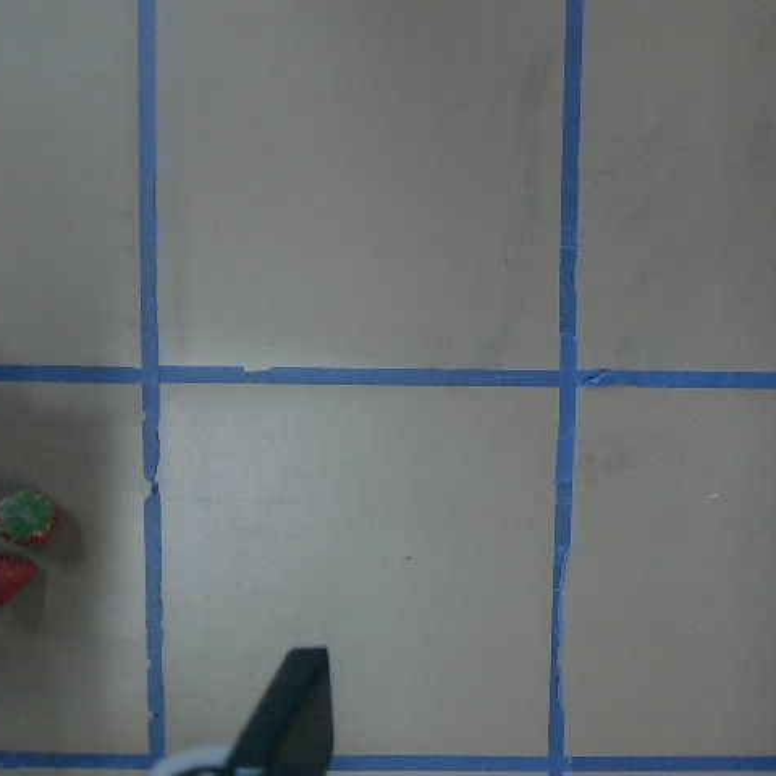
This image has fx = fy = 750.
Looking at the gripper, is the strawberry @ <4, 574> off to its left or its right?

I'd say left.

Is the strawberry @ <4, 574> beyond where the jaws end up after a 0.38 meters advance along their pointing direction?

No

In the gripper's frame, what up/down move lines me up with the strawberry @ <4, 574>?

Go 0.074 meters down.

